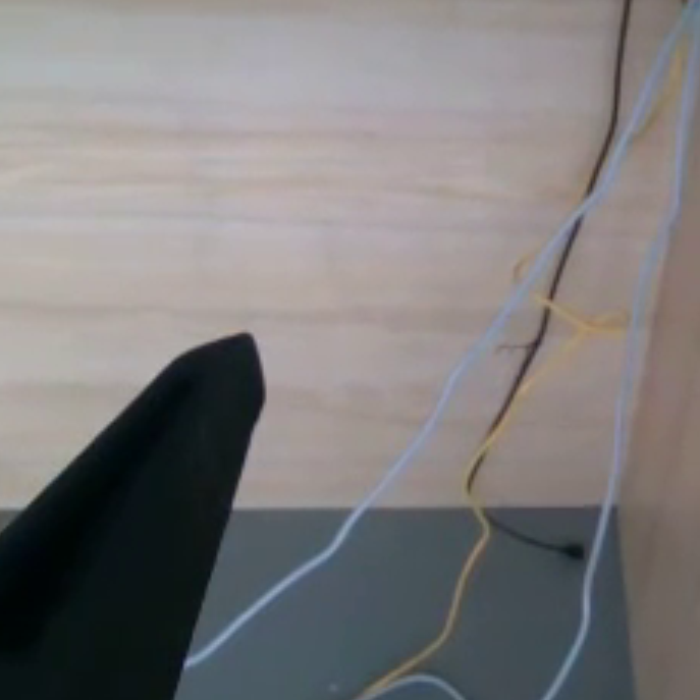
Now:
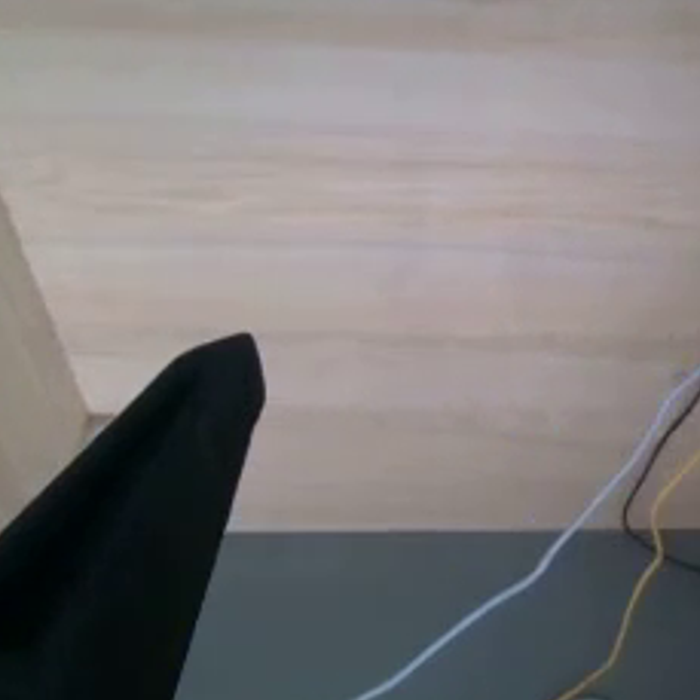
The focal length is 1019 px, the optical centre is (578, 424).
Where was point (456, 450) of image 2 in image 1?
[293, 425]
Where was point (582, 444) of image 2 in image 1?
[418, 420]
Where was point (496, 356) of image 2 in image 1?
[314, 328]
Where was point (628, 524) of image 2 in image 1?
[480, 502]
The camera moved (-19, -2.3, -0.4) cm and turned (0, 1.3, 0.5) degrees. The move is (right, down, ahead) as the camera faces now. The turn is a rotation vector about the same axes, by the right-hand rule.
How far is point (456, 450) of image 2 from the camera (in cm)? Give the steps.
In image 1: (293, 425)
Lens distortion: small
Without the rotation = (293, 425) rotated by (0, -1.3, -0.5) degrees = (268, 428)
Parallax in x = 268 - 456 = -188 px
Pixels from centre = 268 - 578 = -310 px
Depth = (focal length * move right - pixels from centre * move ahead) / parallax = (1019 * (-19) - (-310) * (-0.4)) / (-188) = (-19361 - 124) / (-188) = -19485 / (-188) = 103.6 cm
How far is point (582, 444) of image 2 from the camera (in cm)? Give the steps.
In image 1: (418, 420)
Lens distortion: small
Without the rotation = (418, 420) rotated by (0, -1.3, -0.5) degrees = (394, 421)
Parallax in x = 394 - 582 = -188 px
Pixels from centre = 394 - 578 = -184 px
Depth = (focal length * move right - pixels from centre * move ahead) / parallax = (1019 * (-19) - (-184) * (-0.4)) / (-188) = (-19361 - 73.6) / (-188) = -19434.6 / (-188) = 103.4 cm
